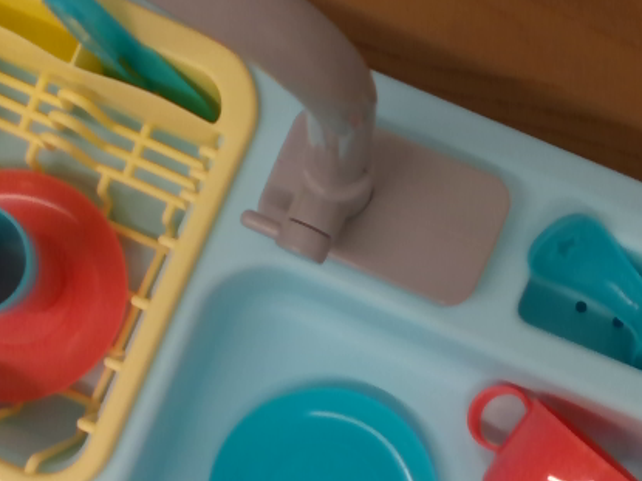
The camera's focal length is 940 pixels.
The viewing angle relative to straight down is 8°.
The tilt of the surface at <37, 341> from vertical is 83°.
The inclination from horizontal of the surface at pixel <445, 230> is 8°.
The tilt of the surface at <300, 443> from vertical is 87°.
